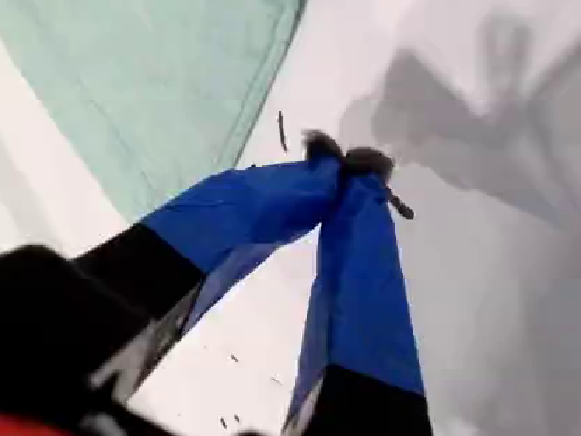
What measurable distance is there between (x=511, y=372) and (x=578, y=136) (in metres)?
0.069

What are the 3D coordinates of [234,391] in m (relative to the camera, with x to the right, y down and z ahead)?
(-0.024, 0.074, 0.291)

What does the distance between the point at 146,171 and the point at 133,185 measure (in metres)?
0.013

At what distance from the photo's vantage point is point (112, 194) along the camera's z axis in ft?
1.089

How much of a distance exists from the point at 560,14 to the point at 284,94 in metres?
0.099

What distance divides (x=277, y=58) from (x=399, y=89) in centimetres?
5.2

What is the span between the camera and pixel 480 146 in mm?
185

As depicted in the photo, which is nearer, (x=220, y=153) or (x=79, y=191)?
(x=220, y=153)

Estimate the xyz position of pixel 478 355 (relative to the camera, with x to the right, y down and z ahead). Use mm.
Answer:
(55, 40, 199)

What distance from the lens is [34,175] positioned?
0.390m

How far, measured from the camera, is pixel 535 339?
18.4cm

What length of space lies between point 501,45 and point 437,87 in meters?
0.022

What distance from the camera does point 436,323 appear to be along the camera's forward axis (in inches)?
8.18

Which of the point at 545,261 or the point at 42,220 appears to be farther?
the point at 42,220

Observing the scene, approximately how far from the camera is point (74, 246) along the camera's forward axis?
371mm

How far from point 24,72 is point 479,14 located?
27.2 centimetres

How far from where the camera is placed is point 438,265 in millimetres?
203

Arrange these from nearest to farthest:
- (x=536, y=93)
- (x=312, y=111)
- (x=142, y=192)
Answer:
(x=536, y=93) → (x=312, y=111) → (x=142, y=192)

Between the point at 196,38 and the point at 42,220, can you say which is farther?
the point at 42,220

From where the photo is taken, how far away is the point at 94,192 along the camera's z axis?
1.132ft

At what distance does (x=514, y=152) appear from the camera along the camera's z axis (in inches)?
7.03

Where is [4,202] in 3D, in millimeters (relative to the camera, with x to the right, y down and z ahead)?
(-171, -9, 426)

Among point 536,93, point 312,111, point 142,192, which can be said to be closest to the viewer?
point 536,93
